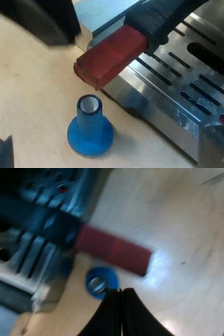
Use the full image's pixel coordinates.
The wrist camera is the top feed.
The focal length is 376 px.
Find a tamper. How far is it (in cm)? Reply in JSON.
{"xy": [90, 132], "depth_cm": 38.1}
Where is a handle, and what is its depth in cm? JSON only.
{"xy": [173, 3], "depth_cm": 26.1}
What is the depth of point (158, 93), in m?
0.39
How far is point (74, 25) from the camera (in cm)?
23.3
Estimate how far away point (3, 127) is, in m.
0.42
